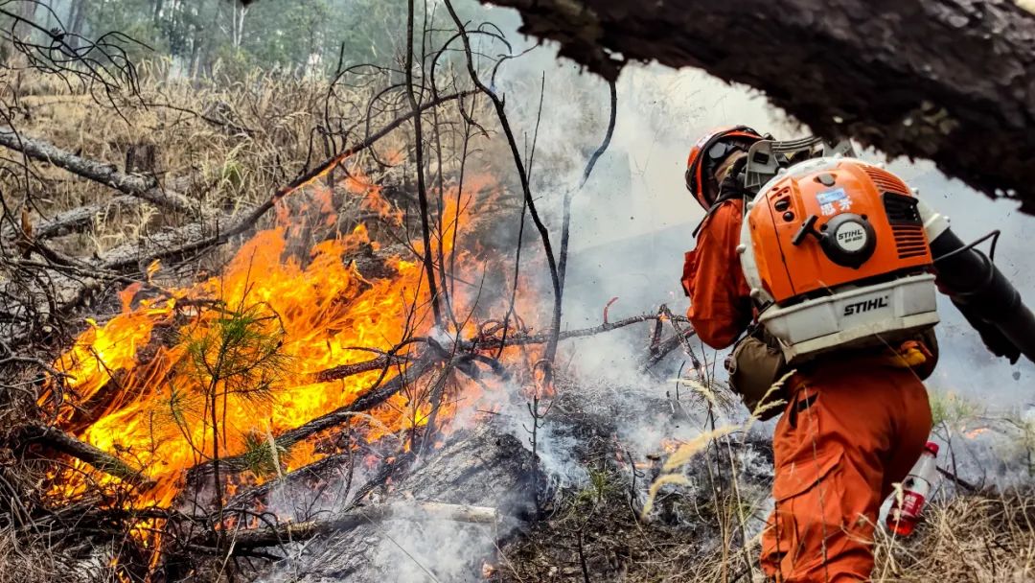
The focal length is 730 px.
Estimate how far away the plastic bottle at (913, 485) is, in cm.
254.7
